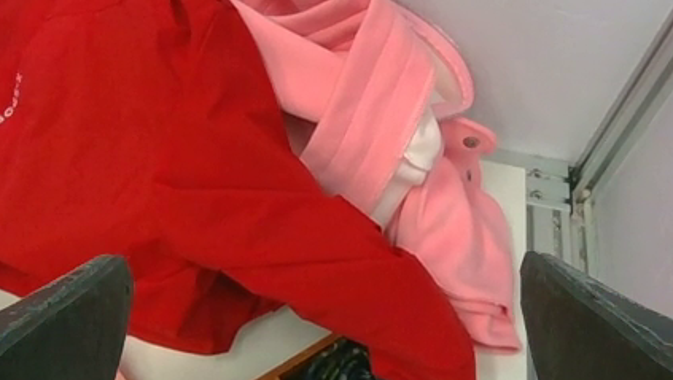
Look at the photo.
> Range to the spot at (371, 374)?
The camera is 51.6 cm from the spot at (371, 374).
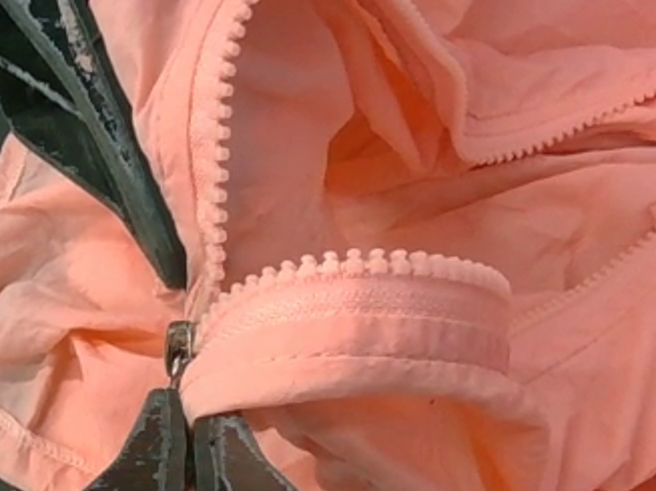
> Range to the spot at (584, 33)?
The camera is 33.0 cm from the spot at (584, 33).
